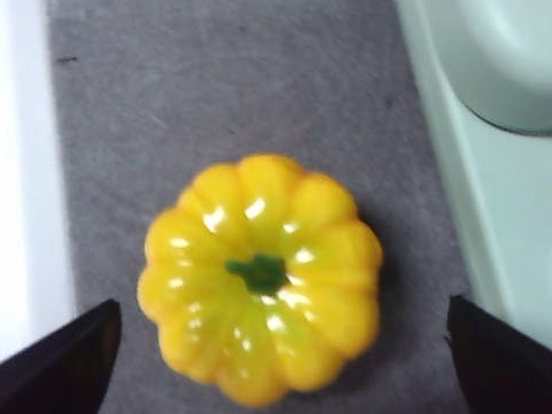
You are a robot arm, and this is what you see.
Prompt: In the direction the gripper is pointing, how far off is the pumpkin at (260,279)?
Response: 3.1 centimetres

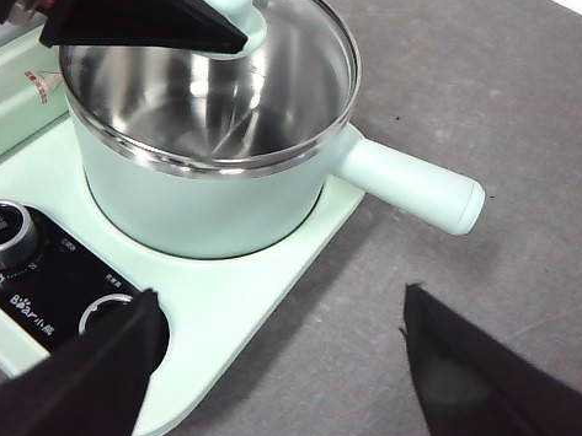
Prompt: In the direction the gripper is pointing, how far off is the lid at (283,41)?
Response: 22.5 centimetres

